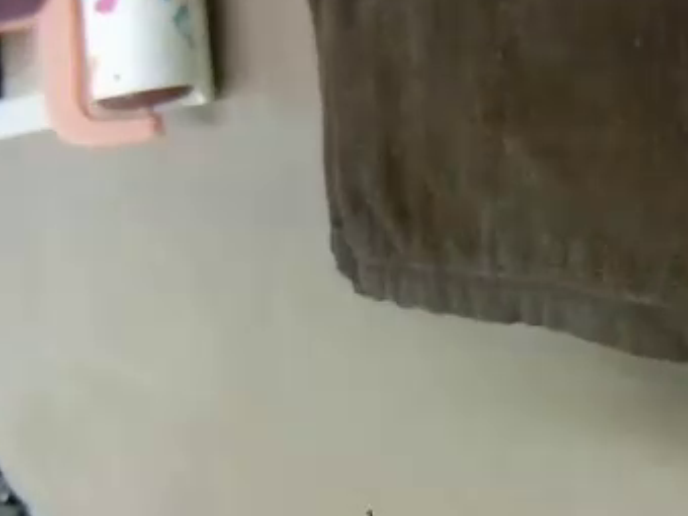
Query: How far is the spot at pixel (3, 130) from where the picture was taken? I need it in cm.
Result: 29.8
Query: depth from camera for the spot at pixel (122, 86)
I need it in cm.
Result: 27.4
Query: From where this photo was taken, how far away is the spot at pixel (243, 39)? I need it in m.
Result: 0.305
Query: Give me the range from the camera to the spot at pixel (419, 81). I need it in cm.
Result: 23.5
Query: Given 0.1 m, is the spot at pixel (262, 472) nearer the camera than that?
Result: No.
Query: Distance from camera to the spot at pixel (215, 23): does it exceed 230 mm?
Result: Yes.
